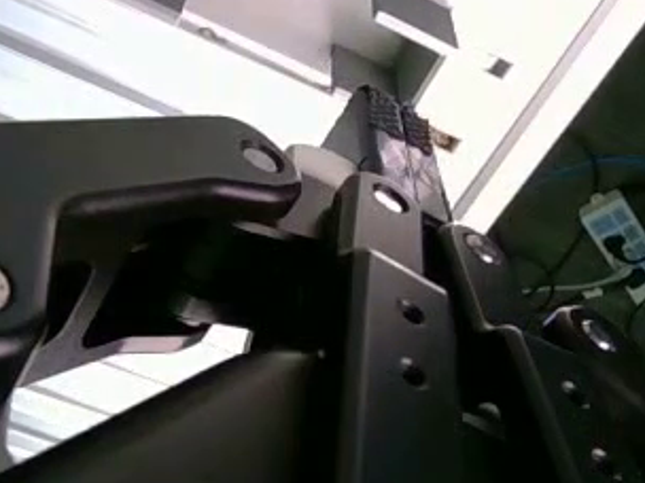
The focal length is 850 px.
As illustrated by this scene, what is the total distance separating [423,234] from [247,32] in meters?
0.224

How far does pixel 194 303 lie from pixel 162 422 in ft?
0.129

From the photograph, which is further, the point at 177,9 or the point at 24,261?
the point at 177,9

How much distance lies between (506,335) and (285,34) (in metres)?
0.254

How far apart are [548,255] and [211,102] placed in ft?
3.796

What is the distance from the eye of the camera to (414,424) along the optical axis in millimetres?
82

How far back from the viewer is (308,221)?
0.125 metres

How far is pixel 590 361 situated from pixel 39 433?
44.3 centimetres

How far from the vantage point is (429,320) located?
10.2 cm

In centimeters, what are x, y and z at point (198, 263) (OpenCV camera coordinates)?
(-1.7, 0.3, 11.5)

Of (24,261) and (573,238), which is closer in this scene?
(24,261)

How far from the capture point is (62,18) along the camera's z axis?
1.141 ft

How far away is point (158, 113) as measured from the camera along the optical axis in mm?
373

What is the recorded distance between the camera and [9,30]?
1.152 feet

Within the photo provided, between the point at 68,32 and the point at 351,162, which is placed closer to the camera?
the point at 351,162

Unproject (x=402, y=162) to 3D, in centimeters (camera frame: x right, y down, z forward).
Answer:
(1.4, -1.4, 15.6)

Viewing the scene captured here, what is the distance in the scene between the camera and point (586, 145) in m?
1.316

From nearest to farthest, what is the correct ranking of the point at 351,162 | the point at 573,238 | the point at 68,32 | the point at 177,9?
the point at 351,162
the point at 177,9
the point at 68,32
the point at 573,238

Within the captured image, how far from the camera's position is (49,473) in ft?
0.217

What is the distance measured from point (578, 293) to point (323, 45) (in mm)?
1229

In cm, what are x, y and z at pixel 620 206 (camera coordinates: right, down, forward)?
(48.1, -5.5, 136.9)

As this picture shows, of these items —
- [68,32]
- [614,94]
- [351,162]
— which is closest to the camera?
[351,162]

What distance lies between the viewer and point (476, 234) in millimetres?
142
